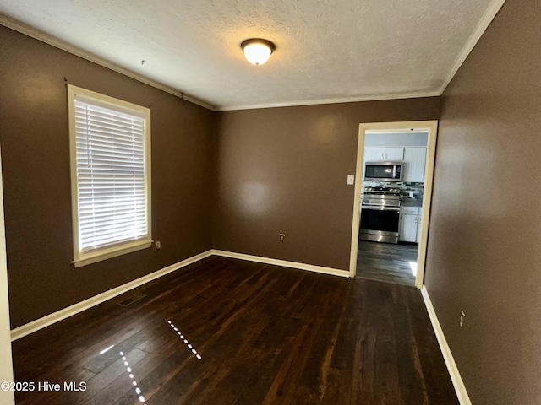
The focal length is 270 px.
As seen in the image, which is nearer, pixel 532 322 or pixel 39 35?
pixel 532 322

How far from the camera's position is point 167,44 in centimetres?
226

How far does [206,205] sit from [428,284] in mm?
3302

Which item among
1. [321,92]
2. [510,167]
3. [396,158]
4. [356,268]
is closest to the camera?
[510,167]

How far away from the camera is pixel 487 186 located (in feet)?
5.16

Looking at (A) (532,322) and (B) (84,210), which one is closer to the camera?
(A) (532,322)

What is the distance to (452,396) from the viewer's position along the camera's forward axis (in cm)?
172

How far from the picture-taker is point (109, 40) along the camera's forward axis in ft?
7.40

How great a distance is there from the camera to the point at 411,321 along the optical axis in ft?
8.64

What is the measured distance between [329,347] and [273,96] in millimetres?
3041

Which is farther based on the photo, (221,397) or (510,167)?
(221,397)

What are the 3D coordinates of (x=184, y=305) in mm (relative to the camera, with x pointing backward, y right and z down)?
(-2785, -891, 1075)

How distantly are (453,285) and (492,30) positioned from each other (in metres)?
1.79

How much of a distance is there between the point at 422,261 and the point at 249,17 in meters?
3.27

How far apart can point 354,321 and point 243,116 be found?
3.25m

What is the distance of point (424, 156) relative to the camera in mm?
5578

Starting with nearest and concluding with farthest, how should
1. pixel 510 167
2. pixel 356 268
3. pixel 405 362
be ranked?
pixel 510 167, pixel 405 362, pixel 356 268

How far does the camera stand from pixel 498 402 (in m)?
1.26

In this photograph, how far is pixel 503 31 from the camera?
59.7 inches

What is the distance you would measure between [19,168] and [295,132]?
306cm

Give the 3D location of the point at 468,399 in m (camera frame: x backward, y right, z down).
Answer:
(-1.60, 1.18, 1.17)

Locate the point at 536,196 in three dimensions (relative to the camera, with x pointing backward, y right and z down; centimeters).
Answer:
(-109, 108, -3)

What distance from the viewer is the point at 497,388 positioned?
4.21ft
